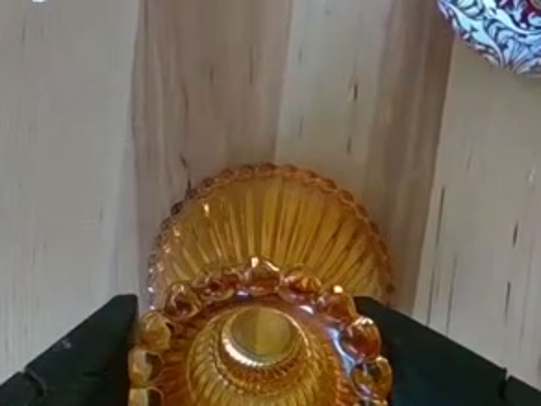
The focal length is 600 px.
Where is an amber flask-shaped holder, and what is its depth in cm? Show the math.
Position in the image: (264, 293)
Edge pixels: (136, 341), (380, 341)
Size in the image = 380 − 136 = 244 px
Real size ≈ 3.6 cm
Distance = focal length × real size ÷ size in the image = 600 × 3.6 ÷ 244 = 8.9 cm
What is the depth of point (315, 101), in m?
0.152
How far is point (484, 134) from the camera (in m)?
0.148
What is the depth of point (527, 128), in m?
0.146
